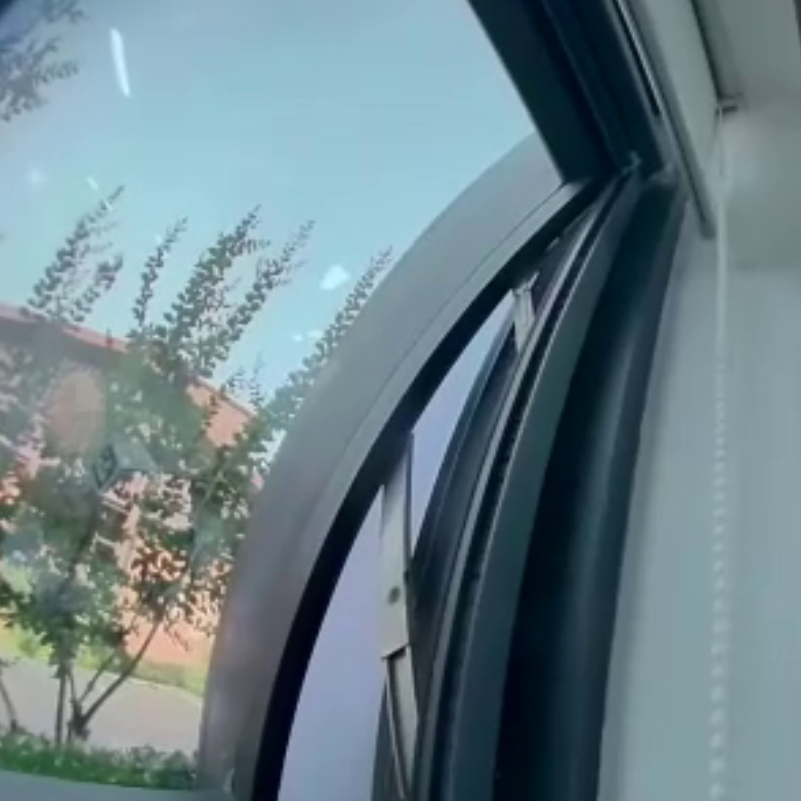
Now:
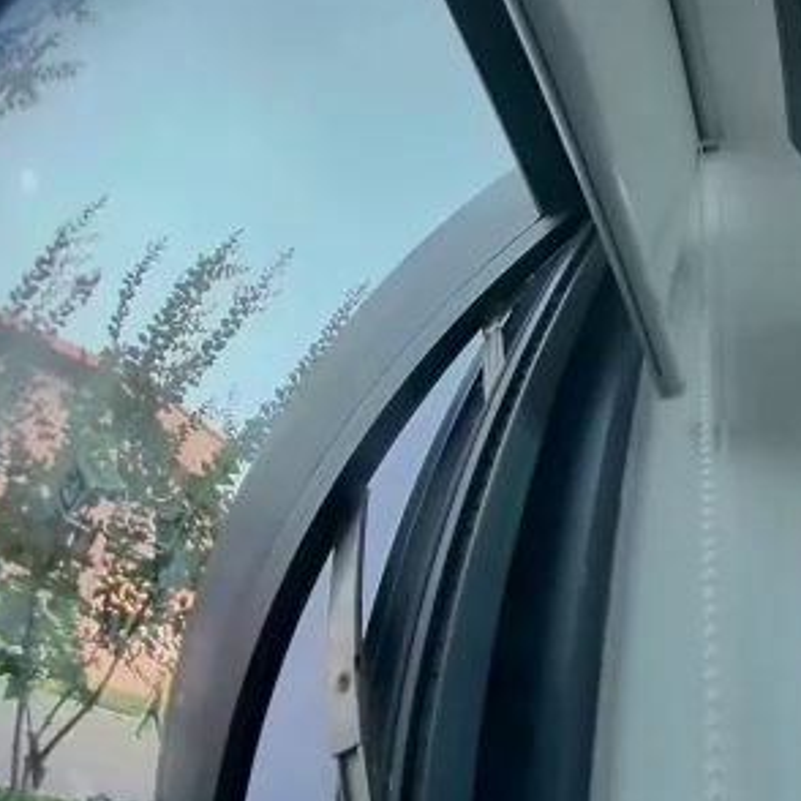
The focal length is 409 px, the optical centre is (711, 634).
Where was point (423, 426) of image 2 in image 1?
[460, 380]
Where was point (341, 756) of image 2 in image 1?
[390, 657]
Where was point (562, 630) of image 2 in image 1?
[585, 547]
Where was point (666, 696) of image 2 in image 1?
[675, 607]
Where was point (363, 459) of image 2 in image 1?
[403, 415]
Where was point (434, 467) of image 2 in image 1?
[471, 417]
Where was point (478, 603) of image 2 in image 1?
[514, 521]
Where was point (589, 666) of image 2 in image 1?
[609, 580]
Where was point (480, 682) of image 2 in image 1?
[515, 587]
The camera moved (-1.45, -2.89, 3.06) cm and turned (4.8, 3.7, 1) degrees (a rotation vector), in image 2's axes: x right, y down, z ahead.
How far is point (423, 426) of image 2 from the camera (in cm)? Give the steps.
Same point in image 1: (460, 380)
Lens distortion: too large to triangulate
Estimated depth: about 27.7 cm
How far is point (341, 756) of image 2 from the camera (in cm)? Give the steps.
Same point in image 1: (390, 657)
Lens distortion: too large to triangulate
Estimated depth: about 17.7 cm
